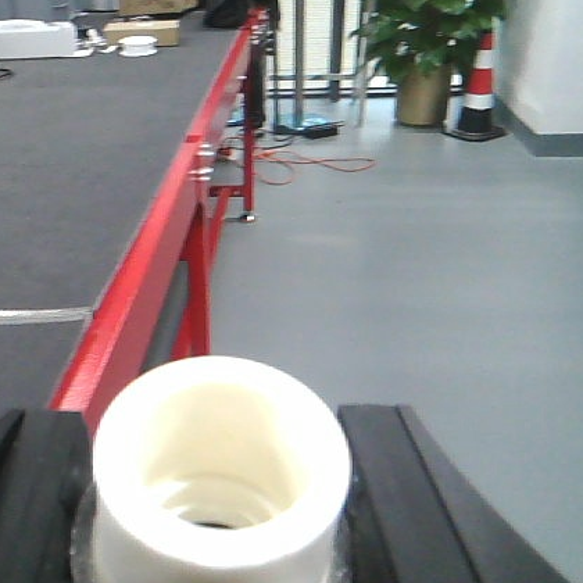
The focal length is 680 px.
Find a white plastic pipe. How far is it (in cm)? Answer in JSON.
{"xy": [215, 442], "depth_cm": 11.6}
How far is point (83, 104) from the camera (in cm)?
158.6
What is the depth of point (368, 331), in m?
2.08
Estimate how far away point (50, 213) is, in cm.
102.2
